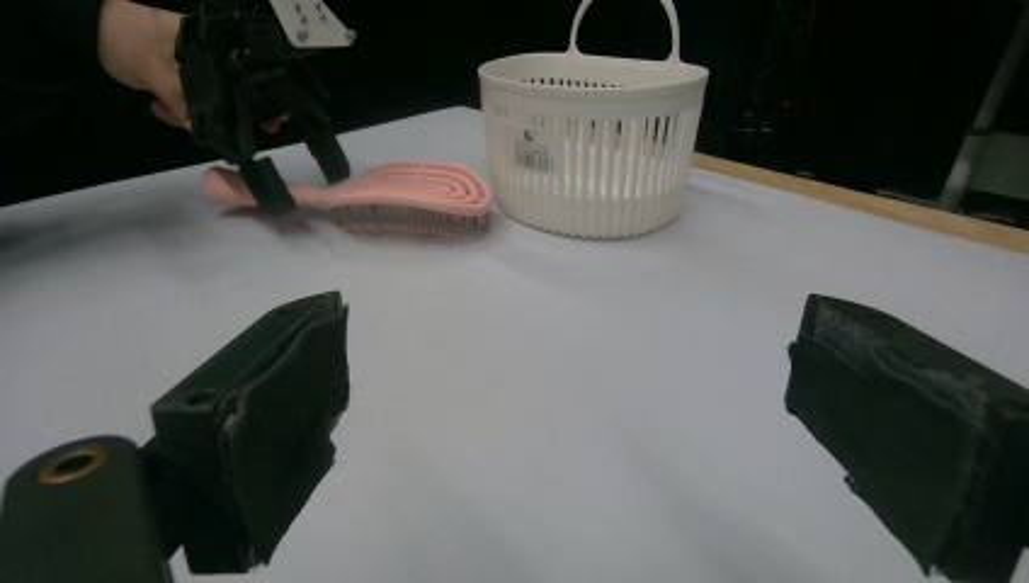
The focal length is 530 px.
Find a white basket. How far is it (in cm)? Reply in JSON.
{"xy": [590, 115], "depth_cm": 31.2}
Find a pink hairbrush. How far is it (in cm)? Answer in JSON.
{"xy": [416, 197], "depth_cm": 36.1}
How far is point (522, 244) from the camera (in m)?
0.364
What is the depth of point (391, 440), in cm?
21.7
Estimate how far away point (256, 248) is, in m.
0.370
